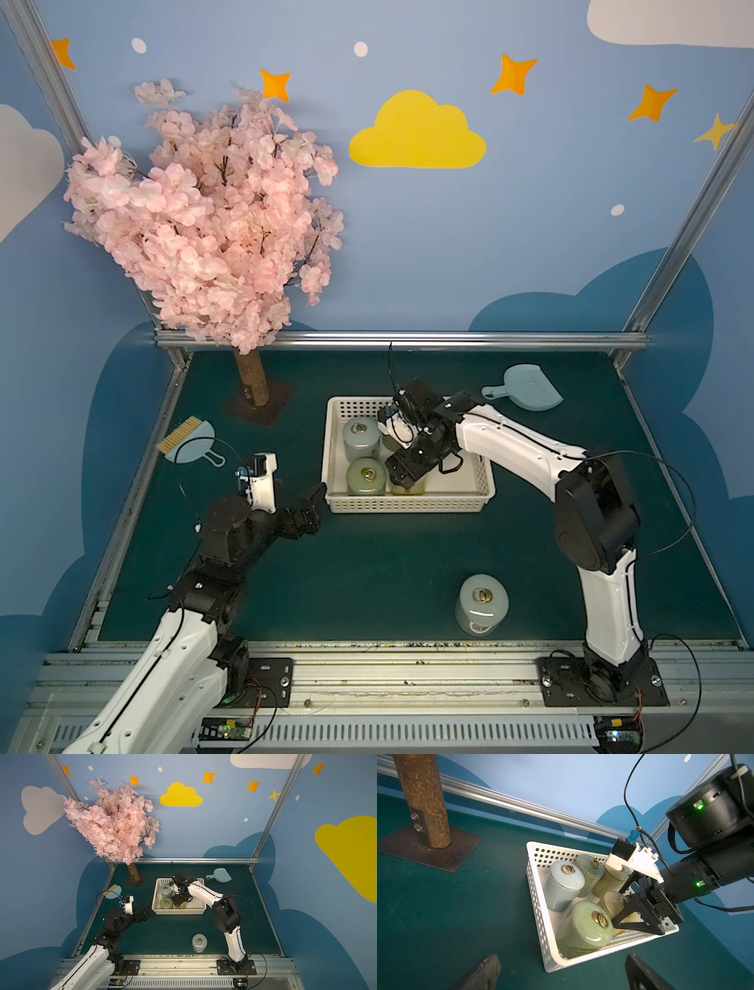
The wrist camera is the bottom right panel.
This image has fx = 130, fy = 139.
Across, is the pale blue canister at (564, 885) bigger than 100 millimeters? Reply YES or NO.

NO

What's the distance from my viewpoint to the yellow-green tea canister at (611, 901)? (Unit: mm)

257 millimeters

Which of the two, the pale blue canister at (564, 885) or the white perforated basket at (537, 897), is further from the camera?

the pale blue canister

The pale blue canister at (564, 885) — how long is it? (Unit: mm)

107 millimeters

